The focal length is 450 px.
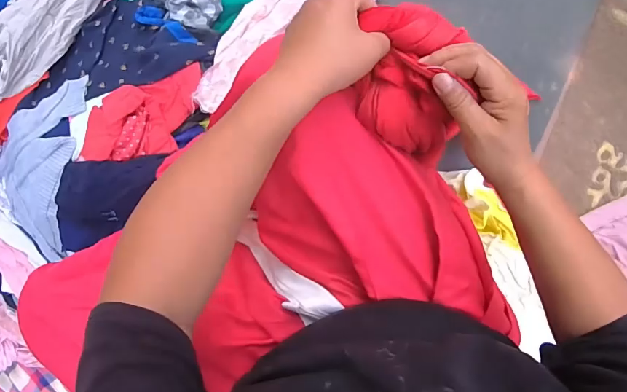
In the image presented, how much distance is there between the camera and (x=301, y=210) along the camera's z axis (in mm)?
468

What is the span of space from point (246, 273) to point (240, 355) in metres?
0.116

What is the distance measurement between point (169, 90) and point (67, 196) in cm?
25.2

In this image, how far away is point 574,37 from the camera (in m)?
0.868

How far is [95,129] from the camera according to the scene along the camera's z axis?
672 mm

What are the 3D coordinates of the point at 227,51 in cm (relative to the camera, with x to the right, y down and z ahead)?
(-13.9, -23.0, 68.0)

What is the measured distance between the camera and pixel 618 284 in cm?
35.1

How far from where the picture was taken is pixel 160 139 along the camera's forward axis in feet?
2.212

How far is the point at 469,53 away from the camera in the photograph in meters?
0.347

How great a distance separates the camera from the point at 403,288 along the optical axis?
1.501ft

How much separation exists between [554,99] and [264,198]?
74.7cm

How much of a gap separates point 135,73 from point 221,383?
20.14 inches

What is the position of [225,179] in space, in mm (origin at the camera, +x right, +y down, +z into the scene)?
(-66, -12, 330)

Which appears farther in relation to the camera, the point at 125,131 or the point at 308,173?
the point at 125,131

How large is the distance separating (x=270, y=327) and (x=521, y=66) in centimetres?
76.6

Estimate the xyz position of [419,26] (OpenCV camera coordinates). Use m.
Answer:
(0.096, -0.156, 0.382)

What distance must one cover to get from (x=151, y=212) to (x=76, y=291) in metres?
0.245

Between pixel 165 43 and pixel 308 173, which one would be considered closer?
pixel 308 173

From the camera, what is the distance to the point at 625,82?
0.856 m

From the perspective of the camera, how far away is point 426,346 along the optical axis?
31.8cm
